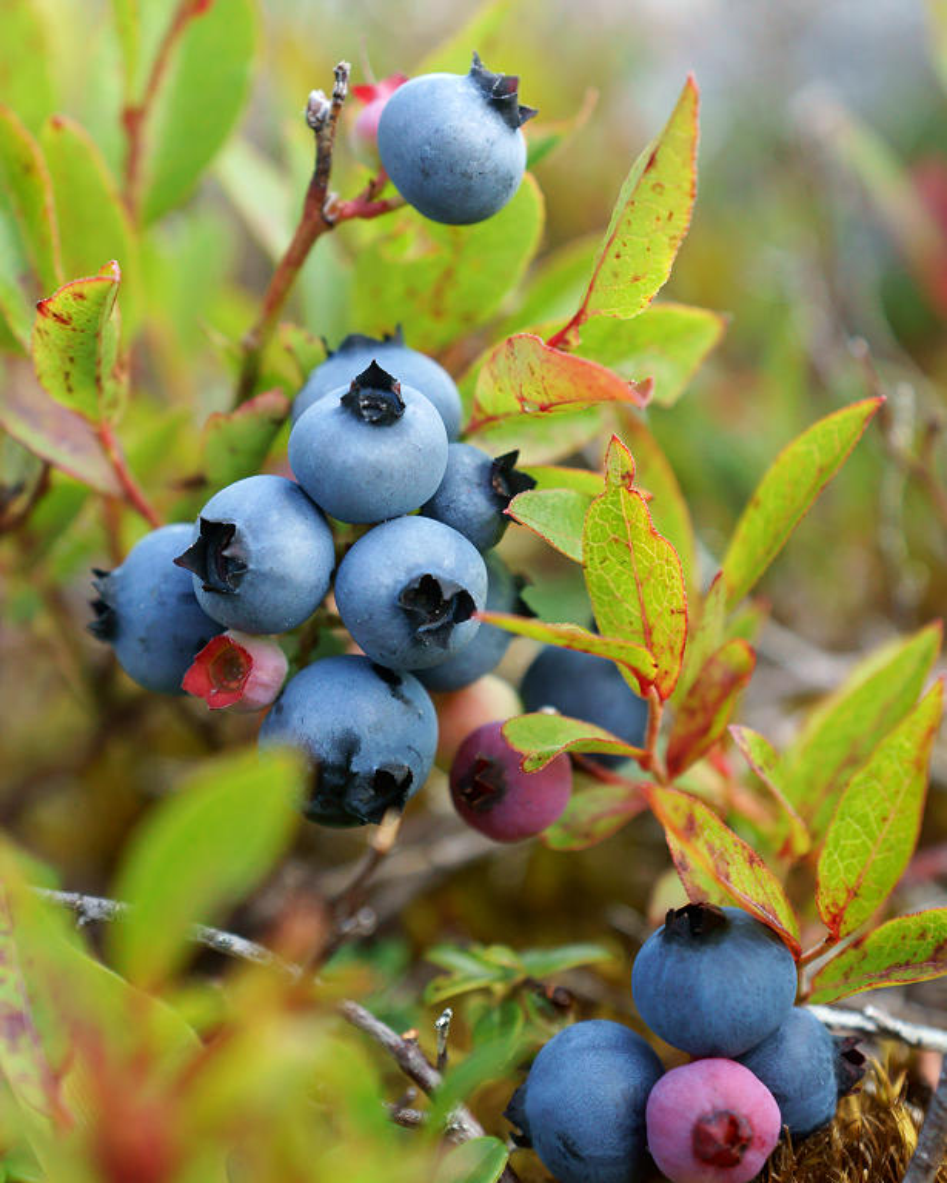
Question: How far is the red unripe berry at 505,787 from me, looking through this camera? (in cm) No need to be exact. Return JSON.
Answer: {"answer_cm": 10}

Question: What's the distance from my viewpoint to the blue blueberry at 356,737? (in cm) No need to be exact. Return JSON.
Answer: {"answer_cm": 9}

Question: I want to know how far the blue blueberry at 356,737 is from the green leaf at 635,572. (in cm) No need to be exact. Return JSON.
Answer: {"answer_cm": 2}

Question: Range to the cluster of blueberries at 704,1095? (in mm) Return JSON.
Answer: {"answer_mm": 89}

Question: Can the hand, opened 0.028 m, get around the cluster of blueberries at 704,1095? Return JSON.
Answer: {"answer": true}

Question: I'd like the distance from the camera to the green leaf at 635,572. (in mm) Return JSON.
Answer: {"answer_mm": 93}

